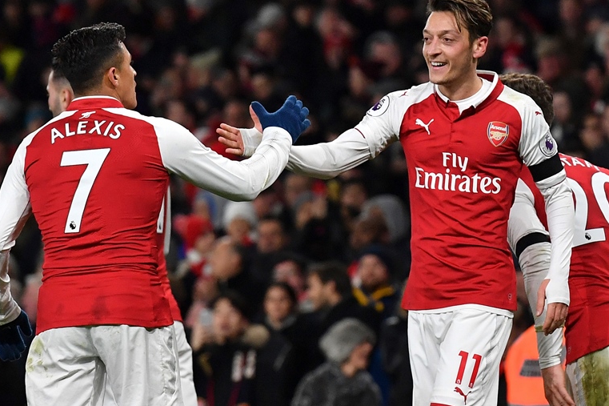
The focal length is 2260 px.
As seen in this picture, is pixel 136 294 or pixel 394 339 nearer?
pixel 136 294

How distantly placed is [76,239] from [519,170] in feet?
7.49

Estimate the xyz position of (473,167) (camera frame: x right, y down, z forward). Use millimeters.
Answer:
(756, -158, 10108)

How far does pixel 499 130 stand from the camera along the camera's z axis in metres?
10.1

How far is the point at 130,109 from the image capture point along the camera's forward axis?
10.2 meters

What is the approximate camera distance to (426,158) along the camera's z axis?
1030 cm

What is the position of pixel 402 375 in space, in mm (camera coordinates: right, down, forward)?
(687, 1201, 15764)

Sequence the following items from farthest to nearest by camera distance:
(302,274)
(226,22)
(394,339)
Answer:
(226,22) > (302,274) > (394,339)

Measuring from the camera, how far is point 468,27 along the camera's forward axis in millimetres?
10330

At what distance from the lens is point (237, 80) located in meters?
27.1

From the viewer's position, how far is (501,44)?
23790 millimetres

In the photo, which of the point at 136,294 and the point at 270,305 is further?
the point at 270,305

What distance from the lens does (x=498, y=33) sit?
23930 millimetres

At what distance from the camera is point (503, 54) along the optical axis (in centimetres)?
2357

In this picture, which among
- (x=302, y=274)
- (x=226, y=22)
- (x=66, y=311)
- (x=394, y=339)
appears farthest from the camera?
(x=226, y=22)

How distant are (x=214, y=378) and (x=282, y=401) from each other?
2.14 ft

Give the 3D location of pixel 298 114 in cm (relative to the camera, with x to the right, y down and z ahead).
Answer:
(-3, -41, 1057)

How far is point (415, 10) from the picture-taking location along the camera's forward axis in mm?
27264

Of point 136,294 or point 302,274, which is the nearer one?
point 136,294

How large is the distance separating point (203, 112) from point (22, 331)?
1595 centimetres

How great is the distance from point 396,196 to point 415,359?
12.2 metres

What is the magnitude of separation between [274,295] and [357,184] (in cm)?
438

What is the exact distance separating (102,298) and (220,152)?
14.1 m
